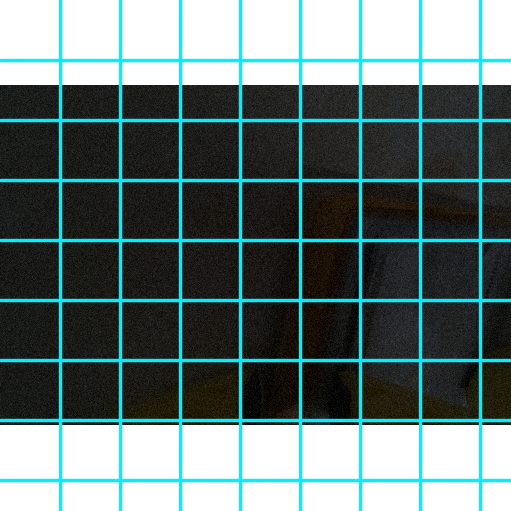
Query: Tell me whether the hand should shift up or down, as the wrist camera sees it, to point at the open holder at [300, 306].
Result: Up.
